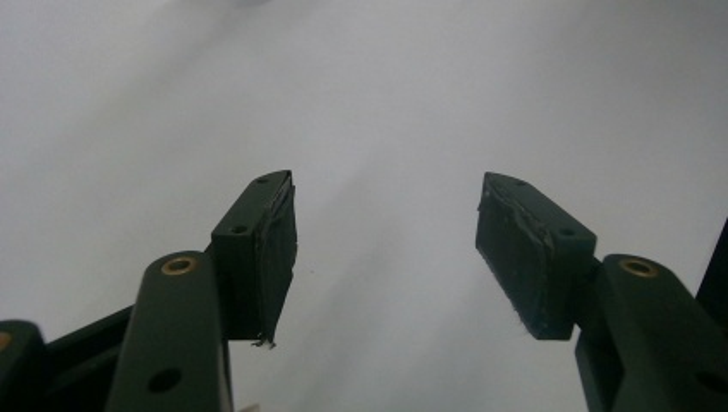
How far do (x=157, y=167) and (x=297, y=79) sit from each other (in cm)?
8.5

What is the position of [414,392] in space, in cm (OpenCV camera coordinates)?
(2.1, 7.7, 15.5)

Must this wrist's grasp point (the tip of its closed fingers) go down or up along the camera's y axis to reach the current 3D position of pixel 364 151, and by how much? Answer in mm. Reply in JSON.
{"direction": "up", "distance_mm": 23}

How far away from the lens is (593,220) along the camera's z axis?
0.630 feet

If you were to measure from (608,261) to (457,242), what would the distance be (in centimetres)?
10.6

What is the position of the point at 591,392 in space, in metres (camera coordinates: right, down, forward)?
(0.042, 0.034, 0.068)

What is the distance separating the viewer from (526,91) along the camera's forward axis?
217 mm

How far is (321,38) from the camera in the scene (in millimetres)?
216

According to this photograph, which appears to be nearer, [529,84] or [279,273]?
[279,273]

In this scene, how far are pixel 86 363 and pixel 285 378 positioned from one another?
9.8 centimetres

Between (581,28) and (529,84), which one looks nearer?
(529,84)

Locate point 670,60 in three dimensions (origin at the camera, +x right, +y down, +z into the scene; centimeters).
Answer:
(19.8, -9.4, 23.9)

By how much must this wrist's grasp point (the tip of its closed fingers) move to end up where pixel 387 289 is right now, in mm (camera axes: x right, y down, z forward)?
(6, 42, 61)

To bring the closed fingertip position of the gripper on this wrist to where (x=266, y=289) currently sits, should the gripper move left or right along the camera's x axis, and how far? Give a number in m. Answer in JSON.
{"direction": "left", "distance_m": 0.026}

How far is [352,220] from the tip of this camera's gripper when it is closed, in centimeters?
7.2

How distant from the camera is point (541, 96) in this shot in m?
0.217

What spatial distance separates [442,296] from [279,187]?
105mm

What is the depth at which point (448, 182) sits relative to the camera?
7.52 inches

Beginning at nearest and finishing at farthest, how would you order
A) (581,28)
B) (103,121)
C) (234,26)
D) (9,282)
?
(9,282) < (103,121) < (234,26) < (581,28)

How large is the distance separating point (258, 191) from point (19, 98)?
0.578ft

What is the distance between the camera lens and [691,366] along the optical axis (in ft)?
0.171

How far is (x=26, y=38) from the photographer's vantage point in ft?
0.642

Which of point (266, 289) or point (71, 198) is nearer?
point (266, 289)

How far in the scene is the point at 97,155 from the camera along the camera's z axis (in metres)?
0.177

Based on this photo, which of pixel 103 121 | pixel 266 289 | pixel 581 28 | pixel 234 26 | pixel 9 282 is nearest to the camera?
pixel 266 289

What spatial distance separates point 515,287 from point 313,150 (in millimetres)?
126

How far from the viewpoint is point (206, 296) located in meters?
0.066
